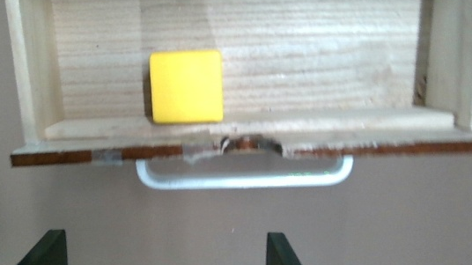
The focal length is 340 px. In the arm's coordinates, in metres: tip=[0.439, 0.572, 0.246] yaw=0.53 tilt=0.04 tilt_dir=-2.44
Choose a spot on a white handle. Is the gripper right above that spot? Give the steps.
White handle: pixel (243, 179)
Where the gripper would land: (183, 176)
Offset right in the picture ≈ 0.047 m
Offset up in the picture ≈ -0.003 m
Picture right, in the arm's axes = (cos(yaw), sin(yaw)) = (cos(0.53), sin(0.53)) = (0.863, 0.506)
Picture up, in the arm's axes = (-sin(yaw), cos(yaw)) = (-0.506, 0.863)
Move = offset right × picture right + offset up × picture up = 0.047 × (0.863, 0.506) + (-0.003) × (-0.506, 0.863) = (0.042, 0.021) m
Goal = tip + move = (0.439, 0.572) + (0.042, 0.021) = (0.481, 0.593) m
Length of the move = √(0.042² + 0.021²) = 0.047 m
Lined up (within 0.02 m)? 0.047 ≥ 0.02, so no
